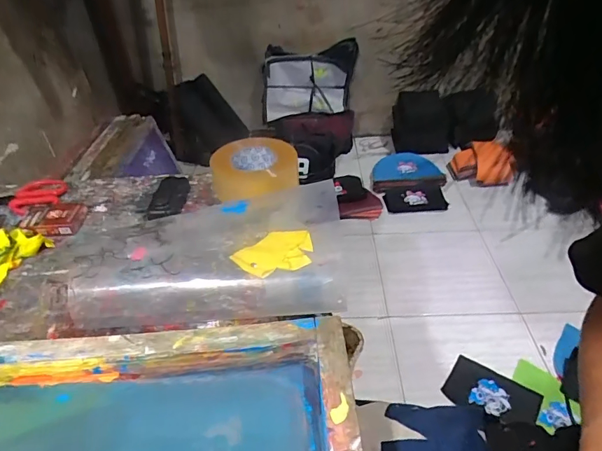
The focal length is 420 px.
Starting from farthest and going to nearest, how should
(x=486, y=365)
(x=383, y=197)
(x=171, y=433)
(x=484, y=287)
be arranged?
(x=383, y=197) > (x=484, y=287) > (x=486, y=365) > (x=171, y=433)

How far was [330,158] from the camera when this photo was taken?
1.771 metres

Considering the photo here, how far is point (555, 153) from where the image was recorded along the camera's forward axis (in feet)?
5.255

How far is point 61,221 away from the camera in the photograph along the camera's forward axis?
656 mm

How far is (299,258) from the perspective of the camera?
593 millimetres

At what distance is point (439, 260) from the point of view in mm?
1403

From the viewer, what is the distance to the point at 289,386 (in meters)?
0.443

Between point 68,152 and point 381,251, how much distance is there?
0.962 metres

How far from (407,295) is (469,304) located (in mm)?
182

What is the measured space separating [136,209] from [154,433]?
390mm

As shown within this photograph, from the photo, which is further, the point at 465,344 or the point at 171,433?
the point at 465,344

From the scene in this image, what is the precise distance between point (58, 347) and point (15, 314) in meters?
0.136

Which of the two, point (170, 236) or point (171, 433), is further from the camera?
point (170, 236)

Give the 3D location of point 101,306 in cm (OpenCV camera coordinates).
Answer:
(-25.3, 10.3, 54.0)

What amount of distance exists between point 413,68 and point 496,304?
3.597 feet

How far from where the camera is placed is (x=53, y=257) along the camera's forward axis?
2.055ft

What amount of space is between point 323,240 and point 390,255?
0.233m

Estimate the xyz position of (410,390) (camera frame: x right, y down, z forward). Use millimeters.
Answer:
(277, 417, 1074)

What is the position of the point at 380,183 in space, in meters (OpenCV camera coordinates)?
(0.314, -0.164, 1.675)

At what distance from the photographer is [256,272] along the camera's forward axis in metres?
0.575

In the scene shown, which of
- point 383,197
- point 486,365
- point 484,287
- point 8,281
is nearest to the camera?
point 8,281

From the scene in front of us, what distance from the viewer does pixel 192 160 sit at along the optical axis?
6.546 feet
